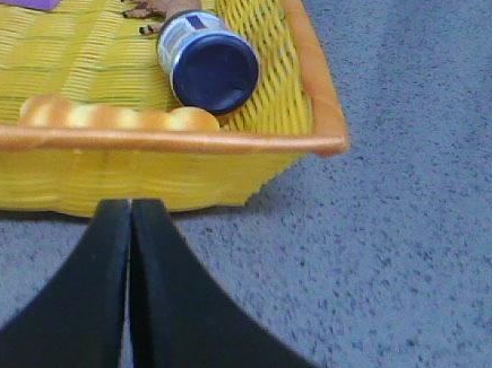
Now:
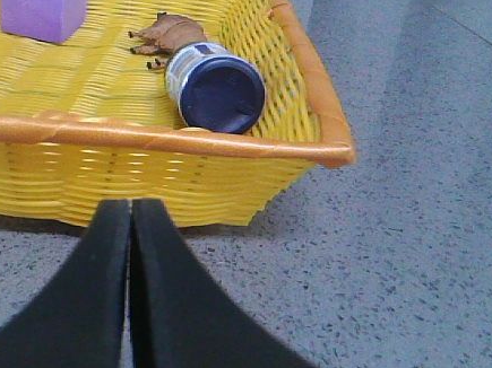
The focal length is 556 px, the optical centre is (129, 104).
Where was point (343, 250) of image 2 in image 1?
[339, 222]
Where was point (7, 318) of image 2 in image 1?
[11, 313]
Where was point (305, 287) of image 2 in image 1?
[302, 263]
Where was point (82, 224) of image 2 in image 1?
[80, 214]
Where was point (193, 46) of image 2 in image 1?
[185, 18]
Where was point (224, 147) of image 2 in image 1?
[215, 146]
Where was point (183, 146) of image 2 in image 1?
[175, 146]
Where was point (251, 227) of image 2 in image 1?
[248, 205]
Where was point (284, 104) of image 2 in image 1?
[278, 79]
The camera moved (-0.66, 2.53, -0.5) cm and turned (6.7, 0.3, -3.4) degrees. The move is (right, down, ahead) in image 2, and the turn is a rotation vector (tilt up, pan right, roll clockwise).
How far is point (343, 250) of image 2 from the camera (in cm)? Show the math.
Match in image 1: (339, 222)
Lens distortion: small
Without the rotation = (339, 222) rotated by (-6.7, -0.3, 3.4) degrees = (333, 304)
Disparity in y = 304 - 250 = 54 px
Pixels from centre = 304 - 104 = 200 px
Depth = (focal length * move down - pixels from centre * move ahead) / disparity = (556 * 2.53 - 200 * (-0.5)) / 54 = (1406.68 - (-100)) / 54 = 1506.68 / 54 = 27.9 cm
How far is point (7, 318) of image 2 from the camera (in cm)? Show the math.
Match in image 1: (11, 313)
Lens distortion: small
Without the rotation = (11, 313) rotated by (-6.7, -0.3, 3.4) degrees = (-13, 383)
Disparity in y = 383 - 318 = 65 px
Pixels from centre = 383 - 104 = 279 px
Depth = (focal length * move down - pixels from centre * move ahead) / disparity = (556 * 2.53 - 279 * (-0.5)) / 65 = (1406.68 - (-139.5)) / 65 = 1546.18 / 65 = 23.8 cm
